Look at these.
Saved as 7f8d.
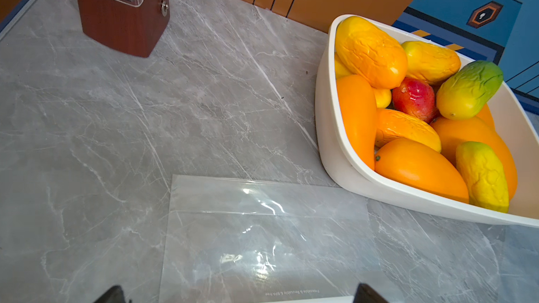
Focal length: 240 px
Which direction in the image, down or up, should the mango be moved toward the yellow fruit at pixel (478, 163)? down
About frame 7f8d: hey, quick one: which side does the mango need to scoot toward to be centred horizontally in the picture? left
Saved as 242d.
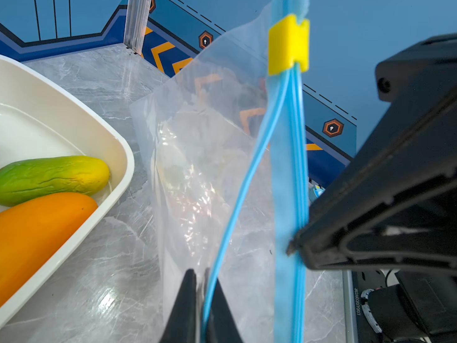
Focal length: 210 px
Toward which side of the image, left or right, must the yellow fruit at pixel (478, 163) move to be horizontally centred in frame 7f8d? left
